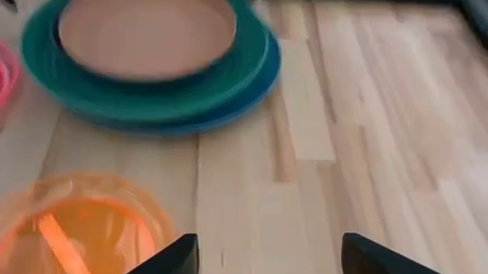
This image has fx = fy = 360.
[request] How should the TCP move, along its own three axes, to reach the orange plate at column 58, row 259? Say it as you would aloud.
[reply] Left: fifteen centimetres, down: nine centimetres, forward: thirteen centimetres
